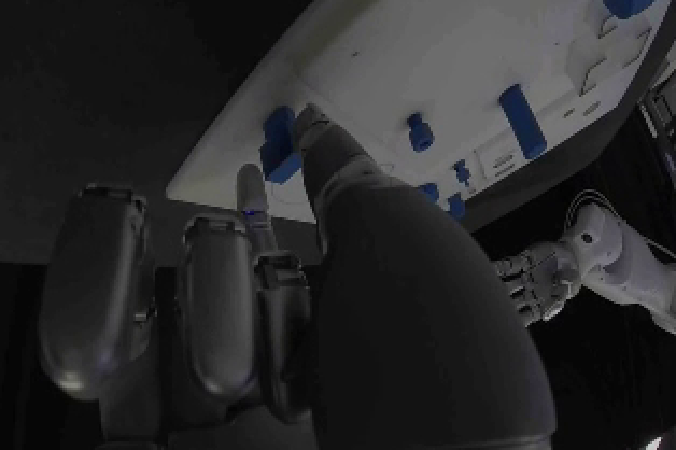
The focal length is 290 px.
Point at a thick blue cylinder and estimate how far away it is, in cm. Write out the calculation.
Position in the image: (515, 104)
Edge pixels: (508, 90), (538, 155)
Apparent size = sqrt((538 - 508)**2 + (155 - 90)**2) = 72 px
Physical size ~ 3.8 cm
Depth = focal length * physical size / apparent size = 290 * 3.8 / 72 = 15.3 cm
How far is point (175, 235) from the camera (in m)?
0.235
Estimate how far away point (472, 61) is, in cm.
12.8
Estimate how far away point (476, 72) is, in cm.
13.5
